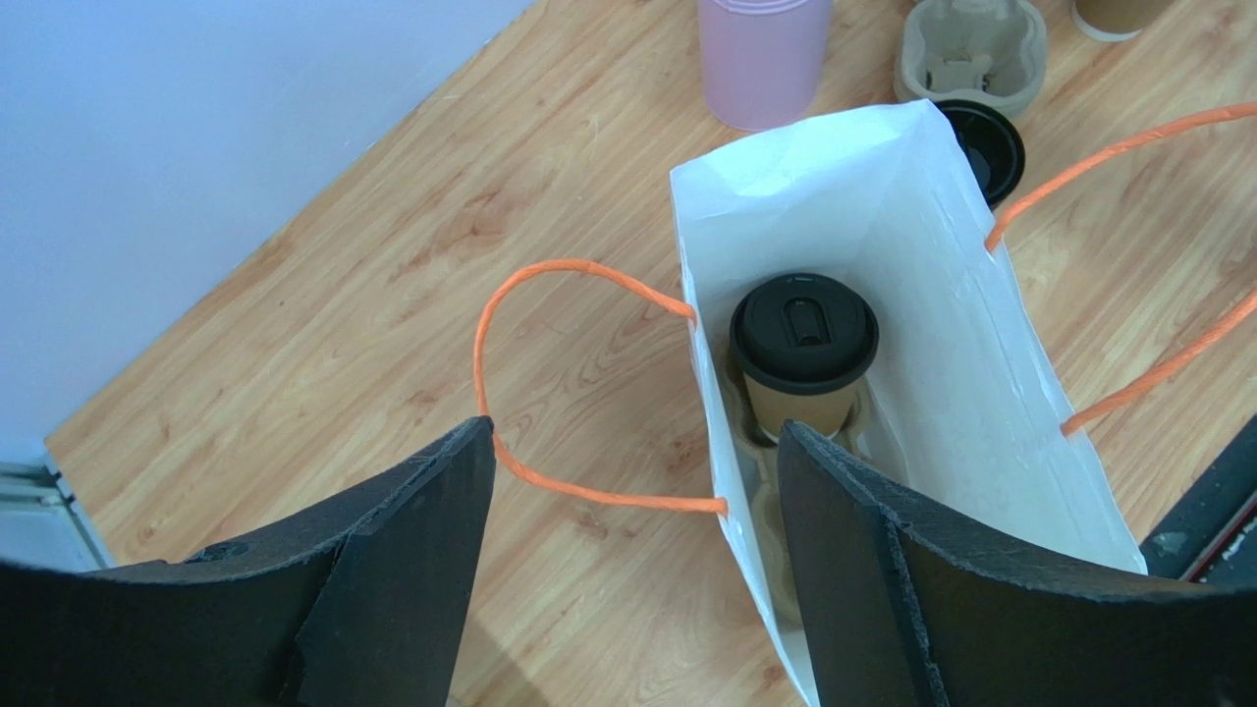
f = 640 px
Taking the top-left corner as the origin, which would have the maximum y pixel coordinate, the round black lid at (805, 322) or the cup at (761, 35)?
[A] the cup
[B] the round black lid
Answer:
B
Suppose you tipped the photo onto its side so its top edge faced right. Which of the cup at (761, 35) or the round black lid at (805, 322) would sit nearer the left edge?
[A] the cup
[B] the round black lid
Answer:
B
